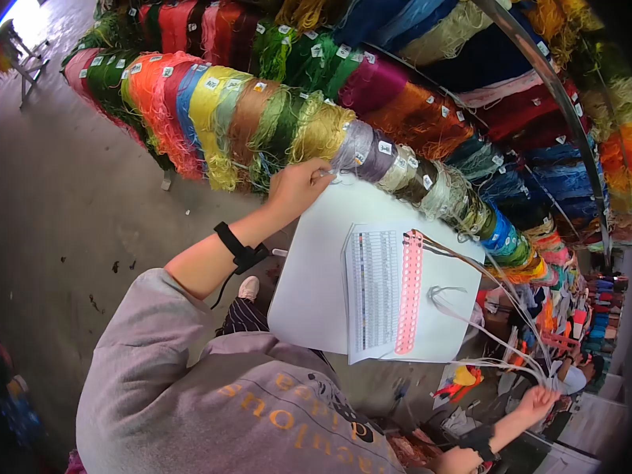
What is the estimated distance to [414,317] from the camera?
540mm

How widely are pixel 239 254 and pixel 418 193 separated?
365mm

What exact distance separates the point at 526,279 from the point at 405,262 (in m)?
0.729

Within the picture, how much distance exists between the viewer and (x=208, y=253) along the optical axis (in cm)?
32.6

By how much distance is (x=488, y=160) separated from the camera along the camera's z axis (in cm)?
50.1

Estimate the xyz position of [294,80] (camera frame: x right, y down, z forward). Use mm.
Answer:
(-43, -356, 471)

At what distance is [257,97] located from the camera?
343 millimetres

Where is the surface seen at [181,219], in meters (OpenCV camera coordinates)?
(-0.707, -0.094, 1.147)

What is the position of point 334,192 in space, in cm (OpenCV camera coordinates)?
(3.7, -8.7, 47.0)

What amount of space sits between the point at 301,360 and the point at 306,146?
0.398 meters

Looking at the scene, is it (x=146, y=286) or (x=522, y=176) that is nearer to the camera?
(x=146, y=286)

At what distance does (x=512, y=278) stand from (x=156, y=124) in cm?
129.2

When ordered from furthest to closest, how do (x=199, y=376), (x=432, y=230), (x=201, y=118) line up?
(x=432, y=230)
(x=201, y=118)
(x=199, y=376)

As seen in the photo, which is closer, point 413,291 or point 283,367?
point 283,367

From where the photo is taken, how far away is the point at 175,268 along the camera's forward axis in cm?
30.7

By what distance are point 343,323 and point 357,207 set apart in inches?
9.29

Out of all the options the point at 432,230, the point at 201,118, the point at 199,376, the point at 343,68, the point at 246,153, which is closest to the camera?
the point at 199,376

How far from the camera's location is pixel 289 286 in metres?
0.446

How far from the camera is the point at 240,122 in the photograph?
366 millimetres

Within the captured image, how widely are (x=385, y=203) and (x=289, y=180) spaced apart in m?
0.240

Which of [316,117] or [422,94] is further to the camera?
[422,94]

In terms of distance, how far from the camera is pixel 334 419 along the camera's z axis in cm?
24.0

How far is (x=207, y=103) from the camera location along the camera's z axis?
0.332 metres
